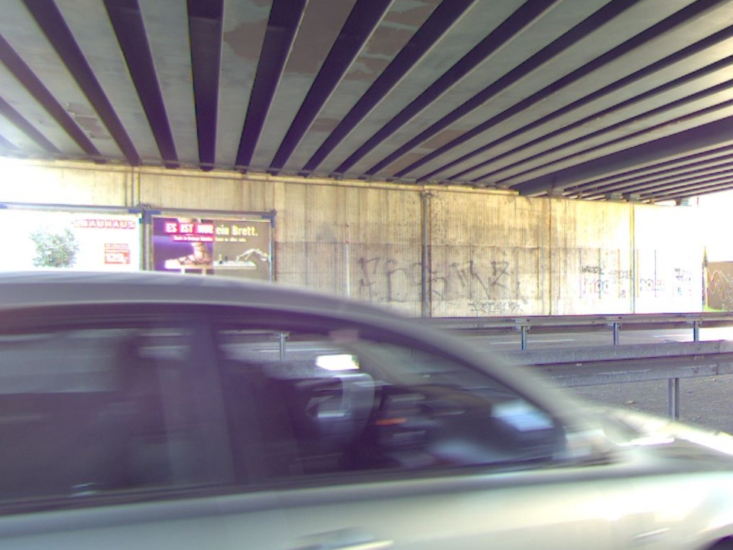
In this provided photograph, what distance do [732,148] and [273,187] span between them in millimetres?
14904

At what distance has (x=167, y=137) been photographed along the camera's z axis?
83.3ft

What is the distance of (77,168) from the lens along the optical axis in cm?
2411

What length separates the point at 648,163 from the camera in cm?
2479

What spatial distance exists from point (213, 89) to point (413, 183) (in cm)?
1250

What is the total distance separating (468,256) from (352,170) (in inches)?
206

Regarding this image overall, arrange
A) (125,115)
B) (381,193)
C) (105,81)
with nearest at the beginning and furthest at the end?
(105,81) < (125,115) < (381,193)

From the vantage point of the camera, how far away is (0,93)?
17382 millimetres

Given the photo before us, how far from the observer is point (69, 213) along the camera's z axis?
23963mm

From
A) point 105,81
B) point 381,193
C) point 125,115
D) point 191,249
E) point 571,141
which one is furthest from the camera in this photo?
point 381,193

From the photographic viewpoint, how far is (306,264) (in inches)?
1034

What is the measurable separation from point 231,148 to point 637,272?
675 inches

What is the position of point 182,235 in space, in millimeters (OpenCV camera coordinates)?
(-5553, -1166, 24951)

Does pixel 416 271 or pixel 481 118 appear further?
pixel 416 271

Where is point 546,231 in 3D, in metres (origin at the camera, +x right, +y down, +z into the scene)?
(7.22, -1.70, 29.52)

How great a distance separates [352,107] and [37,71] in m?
7.62

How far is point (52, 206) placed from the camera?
2376 centimetres

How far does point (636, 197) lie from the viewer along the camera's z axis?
31065 mm

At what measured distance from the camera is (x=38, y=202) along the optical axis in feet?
77.7

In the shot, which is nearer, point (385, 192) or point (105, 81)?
point (105, 81)

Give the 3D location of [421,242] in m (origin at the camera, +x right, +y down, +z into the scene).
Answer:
(2.06, -1.15, 27.68)

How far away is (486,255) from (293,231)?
292 inches

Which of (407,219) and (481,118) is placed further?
(407,219)
